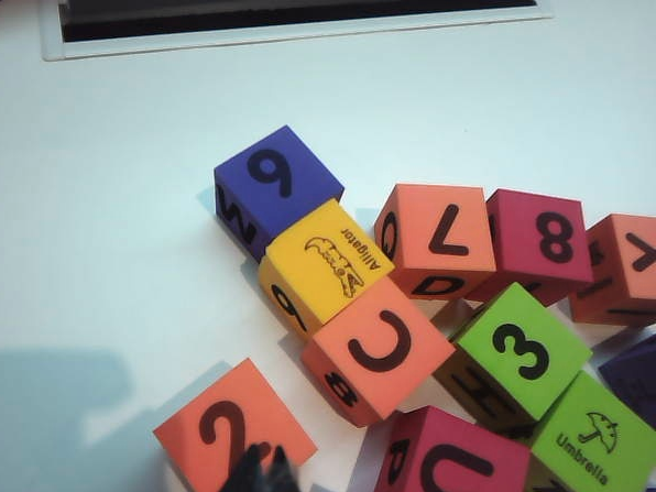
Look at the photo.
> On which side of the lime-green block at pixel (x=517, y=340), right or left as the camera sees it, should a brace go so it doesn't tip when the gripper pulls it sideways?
left
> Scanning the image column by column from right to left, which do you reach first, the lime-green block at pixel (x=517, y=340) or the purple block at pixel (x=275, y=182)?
the lime-green block
